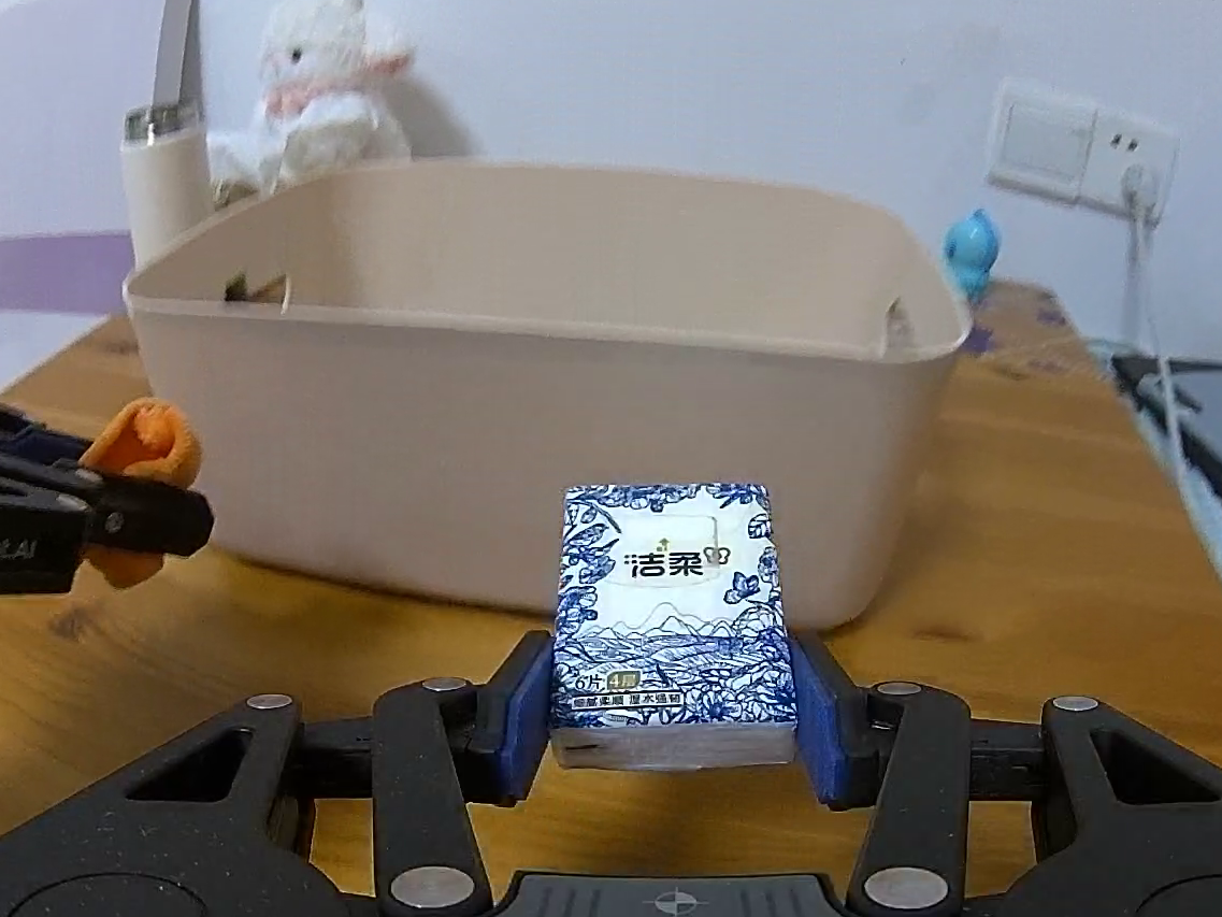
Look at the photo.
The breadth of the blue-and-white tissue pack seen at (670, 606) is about 4.1 cm.
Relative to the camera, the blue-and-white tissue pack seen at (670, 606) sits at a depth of 14.3 cm.
